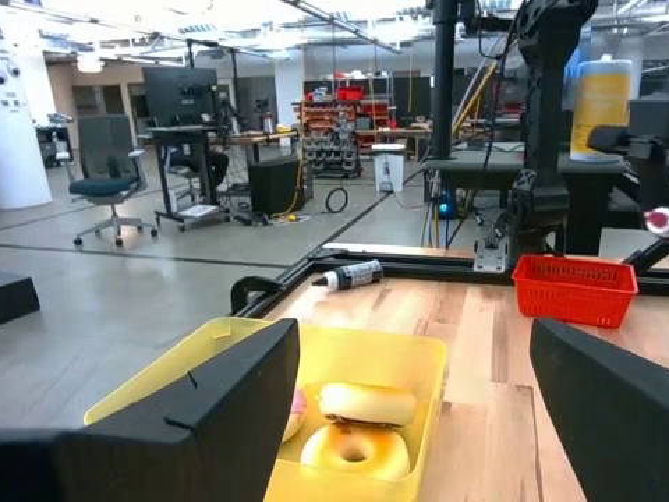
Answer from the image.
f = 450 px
Question: Distance of the spot at pixel (402,379) from the lens?
Answer: It's roughly 1.4 ft from the lens.

Question: From where this photo was taken, how far away is the spot at pixel (298,195)?
Answer: Estimated at 16.7 ft.

Question: How far would I have to move to get from the spot at pixel (149,227) to the spot at pixel (204,271) in a straight line?
Answer: The distance is about 4.9 ft.

Question: Length of the straight line joining the spot at pixel (402,379) and the spot at pixel (548,446)?
Answer: 0.5 ft or so.

Question: Find the depth of the spot at pixel (11,385).
Answer: Close to 7.0 ft.

Question: 0.95 ft — is the spot at pixel (576,320) closer than that to the camera? Reply YES or NO.
Answer: NO

Question: what depth is the spot at pixel (204,271) at
Answer: About 11.3 ft from the camera.

